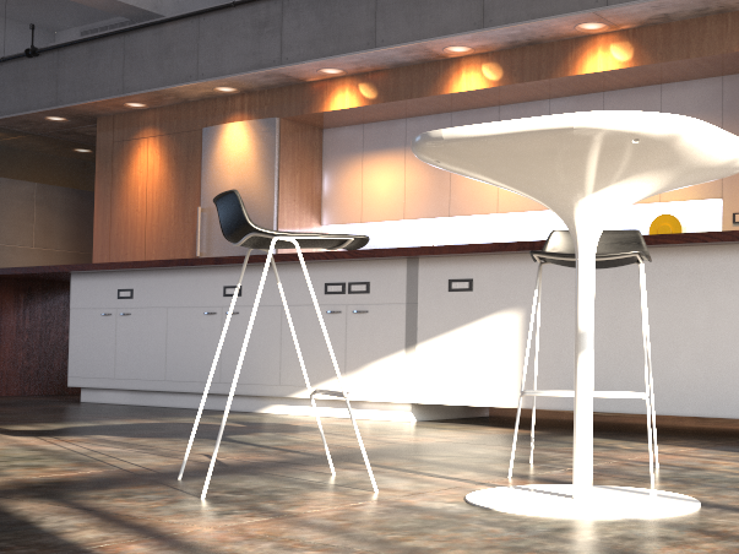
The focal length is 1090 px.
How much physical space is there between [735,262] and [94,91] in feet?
24.3

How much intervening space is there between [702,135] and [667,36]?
17.2 feet

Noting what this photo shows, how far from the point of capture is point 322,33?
884cm

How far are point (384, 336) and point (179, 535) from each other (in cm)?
387

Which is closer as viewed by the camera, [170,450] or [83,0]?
[170,450]

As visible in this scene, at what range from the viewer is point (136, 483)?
3198mm

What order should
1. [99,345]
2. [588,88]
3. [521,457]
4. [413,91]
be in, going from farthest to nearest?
[413,91]
[588,88]
[99,345]
[521,457]

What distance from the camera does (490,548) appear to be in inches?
84.3

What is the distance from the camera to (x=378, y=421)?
6099 mm

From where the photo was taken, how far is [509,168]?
274cm

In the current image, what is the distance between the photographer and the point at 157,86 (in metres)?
10.1

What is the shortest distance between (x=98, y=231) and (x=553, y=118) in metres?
9.35

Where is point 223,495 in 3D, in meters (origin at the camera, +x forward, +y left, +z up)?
(2.93, 0.38, -0.58)

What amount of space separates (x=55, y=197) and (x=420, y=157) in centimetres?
1011

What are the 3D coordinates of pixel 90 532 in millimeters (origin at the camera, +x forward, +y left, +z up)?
(2350, 583, -538)

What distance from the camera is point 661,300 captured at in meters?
5.08

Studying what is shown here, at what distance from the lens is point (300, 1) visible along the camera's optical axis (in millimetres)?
9023

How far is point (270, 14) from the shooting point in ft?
30.3

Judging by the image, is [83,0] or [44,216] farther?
[44,216]

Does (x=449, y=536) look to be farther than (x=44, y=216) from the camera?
No

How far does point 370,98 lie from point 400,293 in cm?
342

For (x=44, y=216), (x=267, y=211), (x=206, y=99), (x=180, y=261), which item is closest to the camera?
(x=180, y=261)

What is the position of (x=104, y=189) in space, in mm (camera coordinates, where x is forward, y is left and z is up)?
(11290, 2629, 872)
